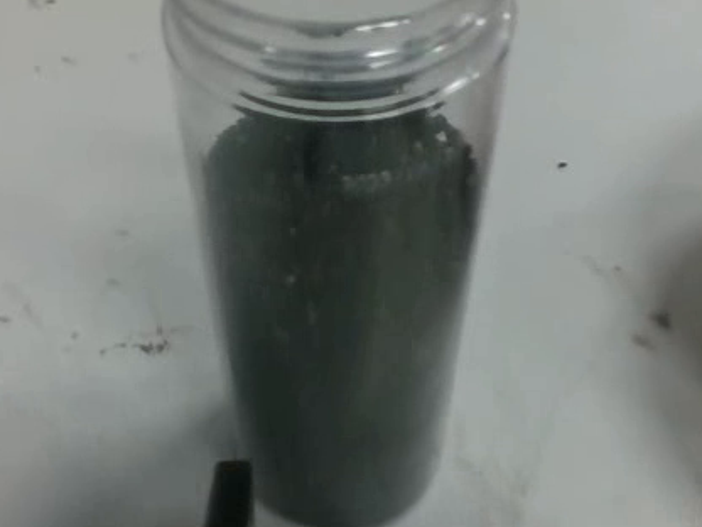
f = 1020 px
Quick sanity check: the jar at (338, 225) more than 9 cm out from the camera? Yep.
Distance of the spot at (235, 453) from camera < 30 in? Yep.
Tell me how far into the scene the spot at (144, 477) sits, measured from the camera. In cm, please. 30.2 cm.
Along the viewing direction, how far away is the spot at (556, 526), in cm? 29.4 cm.
